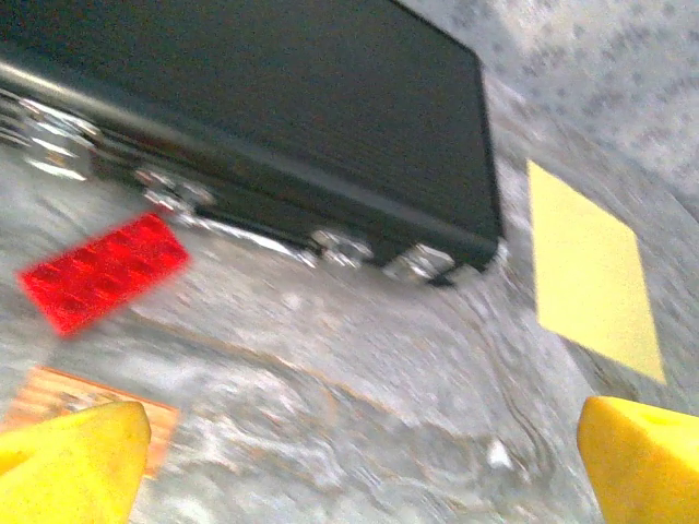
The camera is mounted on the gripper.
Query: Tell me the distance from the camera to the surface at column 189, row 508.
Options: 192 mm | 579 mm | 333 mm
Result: 192 mm
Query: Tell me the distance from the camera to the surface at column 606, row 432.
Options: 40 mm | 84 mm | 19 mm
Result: 84 mm
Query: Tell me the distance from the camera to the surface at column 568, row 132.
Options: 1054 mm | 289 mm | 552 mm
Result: 552 mm
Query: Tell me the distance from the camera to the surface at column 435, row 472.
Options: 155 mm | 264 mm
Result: 264 mm
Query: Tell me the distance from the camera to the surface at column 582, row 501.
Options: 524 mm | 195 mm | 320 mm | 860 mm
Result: 320 mm
